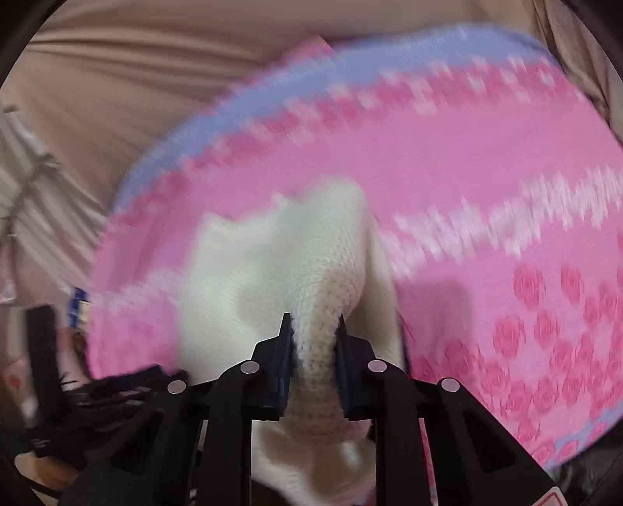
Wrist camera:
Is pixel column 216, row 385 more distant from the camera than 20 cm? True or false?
false
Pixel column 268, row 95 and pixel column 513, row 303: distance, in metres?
They're about 0.554 m apart.
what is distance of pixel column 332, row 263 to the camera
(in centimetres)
The depth is 12.8 cm.
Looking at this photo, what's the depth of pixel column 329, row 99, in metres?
0.346 m, roughly.
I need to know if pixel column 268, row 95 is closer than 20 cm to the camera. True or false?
false
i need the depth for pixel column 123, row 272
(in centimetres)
Around 45.2 cm.
